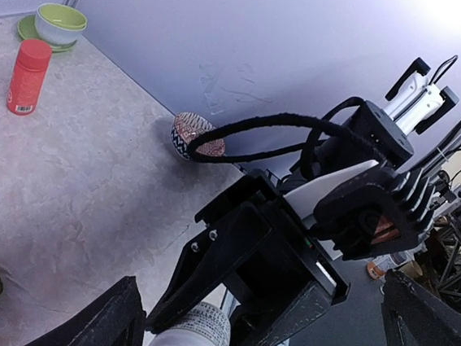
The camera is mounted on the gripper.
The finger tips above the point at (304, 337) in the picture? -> yes
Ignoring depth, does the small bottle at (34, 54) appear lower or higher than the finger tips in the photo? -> higher
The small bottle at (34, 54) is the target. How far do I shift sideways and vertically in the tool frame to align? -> left 11.8 in, up 3.0 in
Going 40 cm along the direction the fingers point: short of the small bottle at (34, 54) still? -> no
